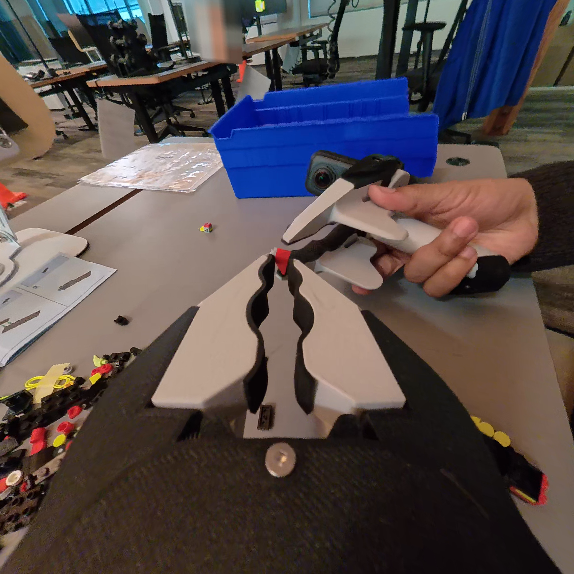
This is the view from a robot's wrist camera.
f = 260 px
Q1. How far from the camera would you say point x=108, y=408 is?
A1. 0.063 m

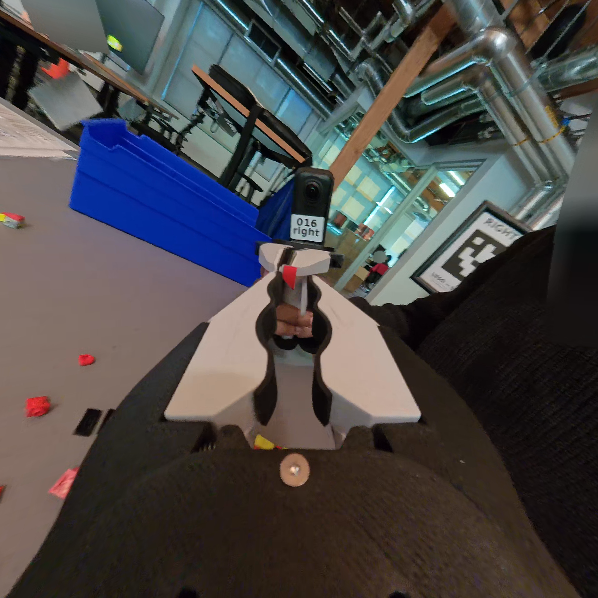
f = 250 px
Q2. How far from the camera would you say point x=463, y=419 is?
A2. 0.064 m

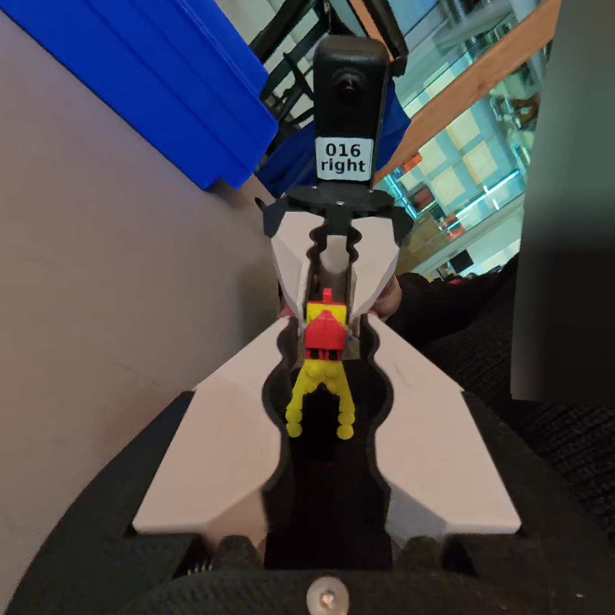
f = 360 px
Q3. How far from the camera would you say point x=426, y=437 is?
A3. 0.076 m

